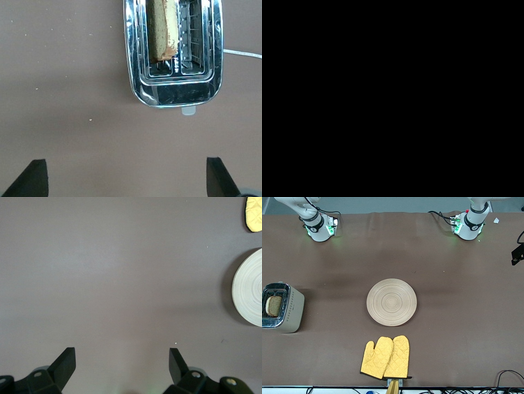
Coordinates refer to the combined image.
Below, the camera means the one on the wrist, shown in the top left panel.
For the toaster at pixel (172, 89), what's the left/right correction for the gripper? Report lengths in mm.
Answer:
58 millimeters to the right, approximately.
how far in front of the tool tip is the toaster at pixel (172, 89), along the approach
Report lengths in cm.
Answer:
26.7 centimeters ahead.
